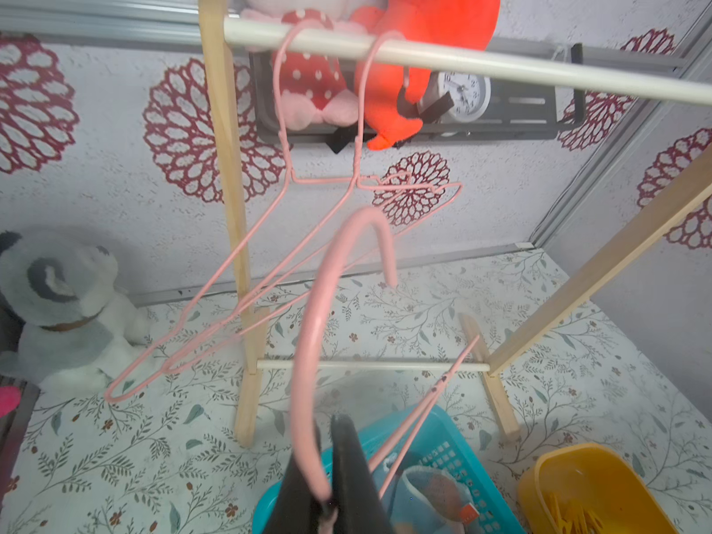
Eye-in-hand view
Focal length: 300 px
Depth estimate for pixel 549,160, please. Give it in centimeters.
69.0 centimeters
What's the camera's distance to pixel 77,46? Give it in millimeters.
300 millimeters
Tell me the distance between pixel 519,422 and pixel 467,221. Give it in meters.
0.413 meters
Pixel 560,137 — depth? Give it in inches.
25.8 inches
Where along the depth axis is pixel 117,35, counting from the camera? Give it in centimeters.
29.4 centimeters
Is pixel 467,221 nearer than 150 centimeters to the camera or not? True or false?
True
